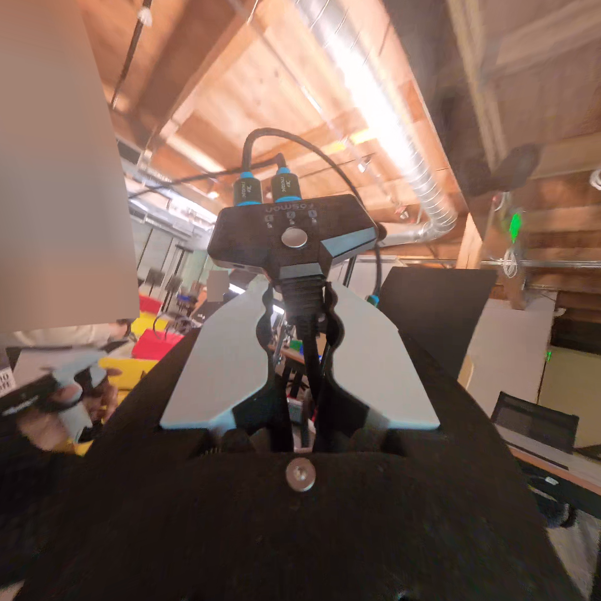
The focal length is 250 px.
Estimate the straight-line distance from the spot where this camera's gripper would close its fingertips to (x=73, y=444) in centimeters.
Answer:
47.3

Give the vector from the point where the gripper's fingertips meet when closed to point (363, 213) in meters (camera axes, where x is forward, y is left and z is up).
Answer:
(0.003, -0.037, 0.043)

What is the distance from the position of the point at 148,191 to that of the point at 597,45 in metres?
5.90

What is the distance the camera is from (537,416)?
72.53 inches

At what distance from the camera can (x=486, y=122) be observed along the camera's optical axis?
2.13m

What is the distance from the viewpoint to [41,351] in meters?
0.72

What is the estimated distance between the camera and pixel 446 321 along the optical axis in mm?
621

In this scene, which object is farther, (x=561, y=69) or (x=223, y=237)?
(x=561, y=69)

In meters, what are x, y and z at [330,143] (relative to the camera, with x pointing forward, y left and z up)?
(2.859, -0.335, 1.776)

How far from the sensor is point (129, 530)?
1.67 inches

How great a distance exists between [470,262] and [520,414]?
4.776 feet

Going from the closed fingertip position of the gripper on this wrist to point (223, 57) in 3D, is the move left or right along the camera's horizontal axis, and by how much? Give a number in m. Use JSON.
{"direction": "left", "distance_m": 0.677}

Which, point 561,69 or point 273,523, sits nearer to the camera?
point 273,523

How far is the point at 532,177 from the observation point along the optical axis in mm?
2545

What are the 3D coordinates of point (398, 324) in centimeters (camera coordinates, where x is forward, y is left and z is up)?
(69.4, -26.8, -6.6)

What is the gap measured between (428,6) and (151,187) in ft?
15.64

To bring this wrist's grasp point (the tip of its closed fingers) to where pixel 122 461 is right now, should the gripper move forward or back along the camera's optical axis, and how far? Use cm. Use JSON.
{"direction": "back", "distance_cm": 9.0}

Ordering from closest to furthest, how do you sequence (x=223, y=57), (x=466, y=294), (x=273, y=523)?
(x=273, y=523), (x=466, y=294), (x=223, y=57)

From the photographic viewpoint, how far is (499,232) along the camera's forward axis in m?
3.10

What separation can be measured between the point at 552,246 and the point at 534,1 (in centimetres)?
372.9

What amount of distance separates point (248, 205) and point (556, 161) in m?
3.60

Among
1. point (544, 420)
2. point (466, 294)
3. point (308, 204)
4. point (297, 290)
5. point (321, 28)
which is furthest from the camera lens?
point (544, 420)

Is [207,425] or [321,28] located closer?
[207,425]

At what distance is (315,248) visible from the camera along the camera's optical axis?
13.7 centimetres

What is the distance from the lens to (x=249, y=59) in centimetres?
254.8

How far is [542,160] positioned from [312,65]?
8.041 ft

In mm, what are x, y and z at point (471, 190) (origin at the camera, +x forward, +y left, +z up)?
(2083, -1416, 906)
